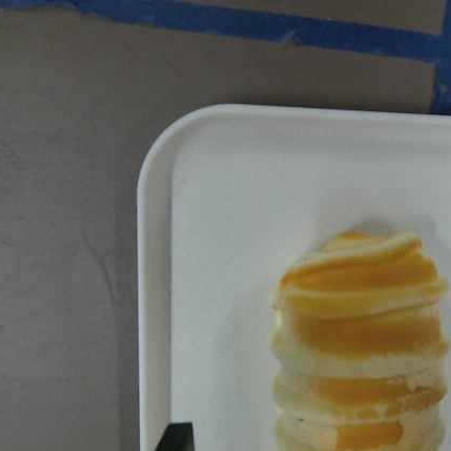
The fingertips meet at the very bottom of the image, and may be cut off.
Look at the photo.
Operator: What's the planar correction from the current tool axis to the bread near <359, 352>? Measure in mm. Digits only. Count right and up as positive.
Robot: [12, 25]
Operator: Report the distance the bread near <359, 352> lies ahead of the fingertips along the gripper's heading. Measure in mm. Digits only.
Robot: 9
